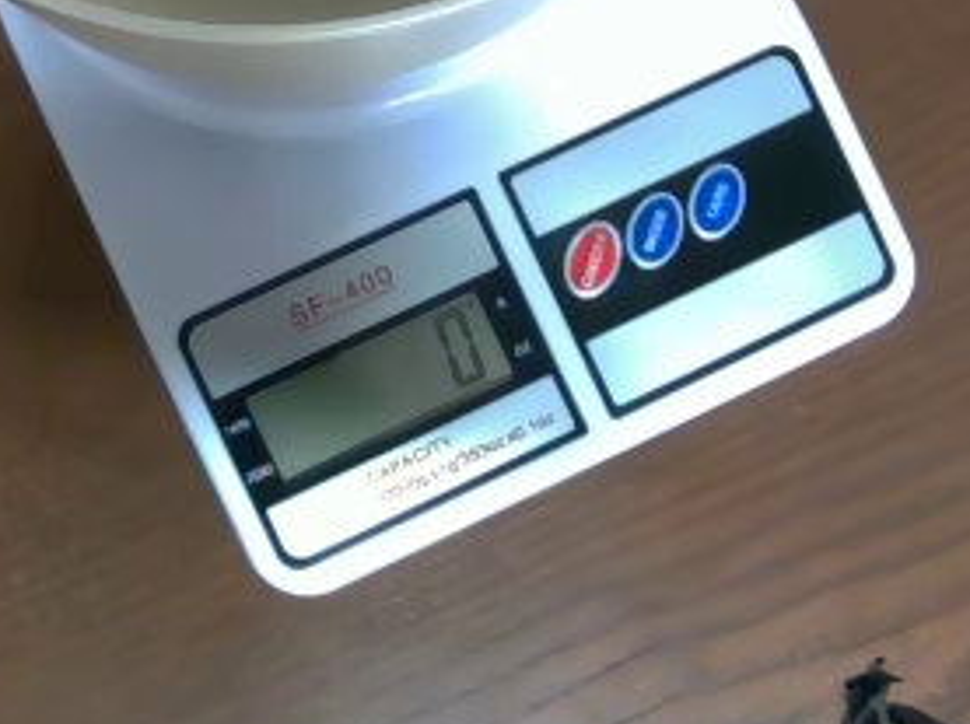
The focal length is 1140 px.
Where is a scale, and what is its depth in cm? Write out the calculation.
Pixel: (460, 274)
Opposite edges: (136, 310), (795, 10)
Size in pixels = √((795 − 136)² + (310 − 10)²) = 724 px
True size ≈ 15.0 cm
Distance = focal length × true size / size in pixels = 1140 × 15.0 / 724 = 23.6 cm
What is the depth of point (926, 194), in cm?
25.3
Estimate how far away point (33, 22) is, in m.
0.24
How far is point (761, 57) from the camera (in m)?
0.24
